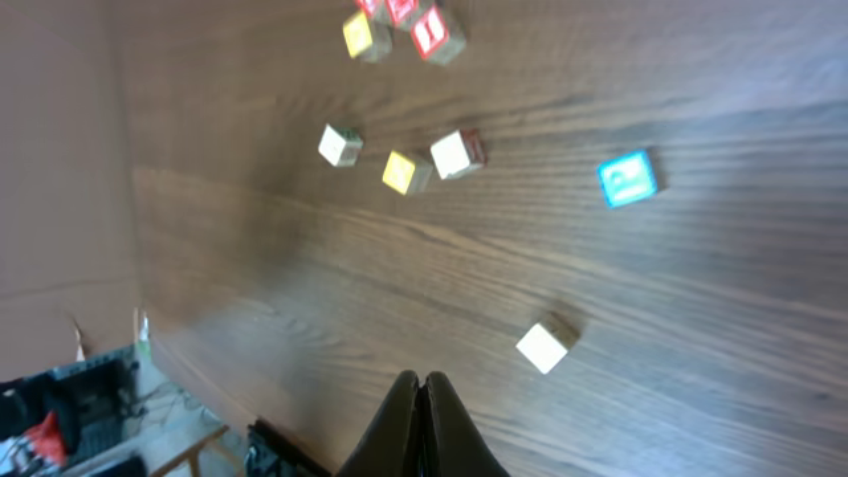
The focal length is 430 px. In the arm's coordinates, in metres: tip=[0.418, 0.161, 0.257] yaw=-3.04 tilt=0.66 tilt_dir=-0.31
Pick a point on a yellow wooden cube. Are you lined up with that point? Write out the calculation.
Yellow wooden cube: at (407, 172)
Where the gripper would land if lowered vertically: (636, 232)
Offset right in the image ≈ -0.184 m
Offset up in the image ≈ 0.038 m
Image right, in the arm's axes = (cos(yaw), sin(yaw)) = (cos(-3.04), sin(-3.04)) = (-0.995, -0.101)
Image up, in the arm's axes = (-sin(yaw), cos(yaw)) = (0.101, -0.995)
Move = offset right × image right + offset up × image up = -0.184 × (-0.995, -0.101) + 0.038 × (0.101, -0.995) = (0.187, -0.019) m
New position = tip + move = (0.418, 0.161) + (0.187, -0.019) = (0.605, 0.142) m
Distance to move = √(0.187² + (-0.019)²) = 0.188 m
Lined up (within 0.02 m)? 0.188 ≥ 0.02, so no
